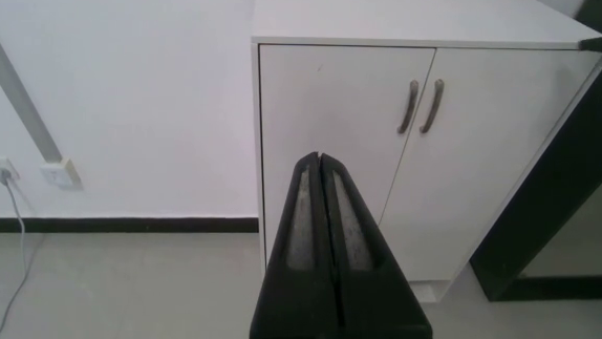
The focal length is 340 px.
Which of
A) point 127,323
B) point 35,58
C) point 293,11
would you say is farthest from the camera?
point 127,323

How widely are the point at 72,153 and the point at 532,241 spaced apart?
1.147 meters

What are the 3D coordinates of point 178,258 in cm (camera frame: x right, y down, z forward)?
(-36.8, 26.7, 101.4)

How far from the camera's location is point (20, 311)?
34.80 inches

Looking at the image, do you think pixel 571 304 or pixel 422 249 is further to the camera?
pixel 571 304

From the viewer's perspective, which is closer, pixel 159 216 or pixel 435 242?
pixel 435 242

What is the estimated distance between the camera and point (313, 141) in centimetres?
54.5

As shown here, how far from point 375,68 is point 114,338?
89.2 cm

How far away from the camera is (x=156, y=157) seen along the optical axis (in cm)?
88.9

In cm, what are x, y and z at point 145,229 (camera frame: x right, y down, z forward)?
(-48.8, 18.6, 105.4)

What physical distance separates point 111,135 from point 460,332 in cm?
105.1

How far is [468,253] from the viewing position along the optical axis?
797 millimetres

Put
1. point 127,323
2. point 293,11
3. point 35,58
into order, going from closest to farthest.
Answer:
point 293,11 < point 35,58 < point 127,323

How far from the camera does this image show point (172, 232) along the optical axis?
107.1cm

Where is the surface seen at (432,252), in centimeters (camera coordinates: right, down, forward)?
(30.1, 19.0, 79.4)

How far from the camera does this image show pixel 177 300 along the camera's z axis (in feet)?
3.043

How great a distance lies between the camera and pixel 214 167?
0.918m

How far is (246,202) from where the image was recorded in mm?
1016

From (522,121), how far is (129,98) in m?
0.780

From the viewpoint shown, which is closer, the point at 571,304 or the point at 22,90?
the point at 22,90

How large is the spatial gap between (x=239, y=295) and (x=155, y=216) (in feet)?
1.159

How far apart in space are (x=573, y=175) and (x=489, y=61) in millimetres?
401

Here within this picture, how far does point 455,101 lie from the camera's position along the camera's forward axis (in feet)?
1.719
